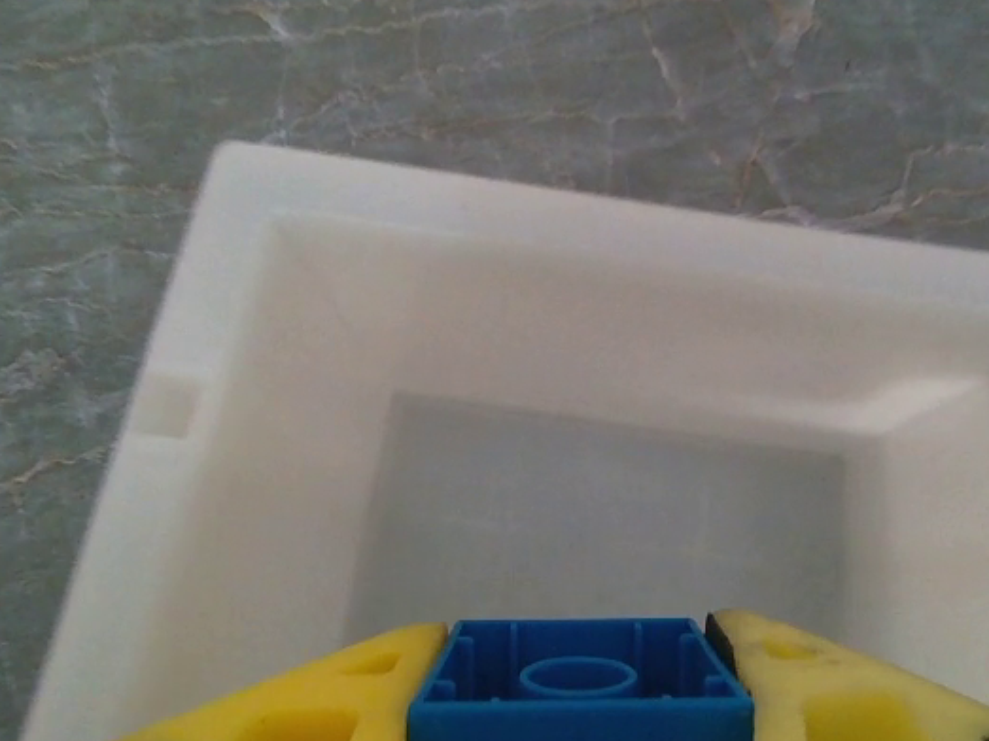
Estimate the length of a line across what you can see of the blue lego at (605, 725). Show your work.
True span ≈ 3.0 cm
Endpoints: (409, 725), (751, 725)
Apparent span = 751 − 409 = 342 px
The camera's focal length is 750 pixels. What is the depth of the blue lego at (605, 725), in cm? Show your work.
Depth = focal length × true span ÷ apparent span = 750 × 3.0 ÷ 342 = 6.6 cm
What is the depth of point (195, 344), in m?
0.085
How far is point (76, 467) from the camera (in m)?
0.157
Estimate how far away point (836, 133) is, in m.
0.191
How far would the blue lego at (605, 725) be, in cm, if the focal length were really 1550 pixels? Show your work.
Depth = focal length × true span ÷ apparent span = 1550 × 3.0 ÷ 342 = 13.6 cm
